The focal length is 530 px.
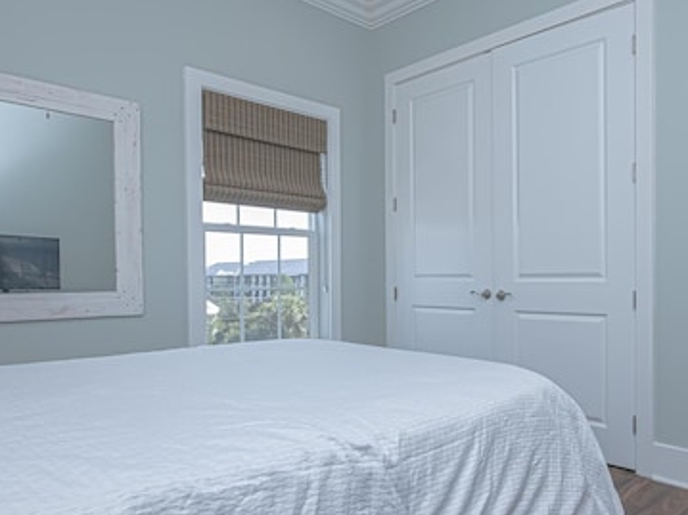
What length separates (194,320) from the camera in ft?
10.3

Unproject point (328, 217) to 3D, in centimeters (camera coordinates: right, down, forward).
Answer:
(-7, -27, 378)

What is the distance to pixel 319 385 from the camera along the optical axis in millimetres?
1436

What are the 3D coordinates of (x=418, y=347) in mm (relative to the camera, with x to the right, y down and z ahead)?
(532, 624, 3599)

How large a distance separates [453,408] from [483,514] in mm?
237

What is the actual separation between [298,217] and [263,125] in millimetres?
628

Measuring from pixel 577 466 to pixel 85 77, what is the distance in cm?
279

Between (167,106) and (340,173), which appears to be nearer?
(167,106)

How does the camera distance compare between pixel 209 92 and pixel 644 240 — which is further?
pixel 209 92

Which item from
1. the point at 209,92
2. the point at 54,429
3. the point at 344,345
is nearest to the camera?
the point at 54,429

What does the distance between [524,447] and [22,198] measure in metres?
2.49

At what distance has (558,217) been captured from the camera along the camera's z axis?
2739 millimetres

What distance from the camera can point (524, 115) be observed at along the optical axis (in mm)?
2934

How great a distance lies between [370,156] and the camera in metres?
3.96

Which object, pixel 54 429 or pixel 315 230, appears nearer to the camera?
pixel 54 429

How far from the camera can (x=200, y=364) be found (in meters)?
1.87

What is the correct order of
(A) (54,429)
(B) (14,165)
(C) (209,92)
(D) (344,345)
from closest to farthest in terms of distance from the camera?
(A) (54,429)
(D) (344,345)
(B) (14,165)
(C) (209,92)

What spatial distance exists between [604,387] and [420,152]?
193 cm

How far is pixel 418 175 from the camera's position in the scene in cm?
361

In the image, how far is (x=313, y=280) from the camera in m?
3.78

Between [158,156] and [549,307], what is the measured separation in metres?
2.25

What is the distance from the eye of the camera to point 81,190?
2850 mm

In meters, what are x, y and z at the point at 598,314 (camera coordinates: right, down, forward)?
(1.32, 0.30, 2.55)
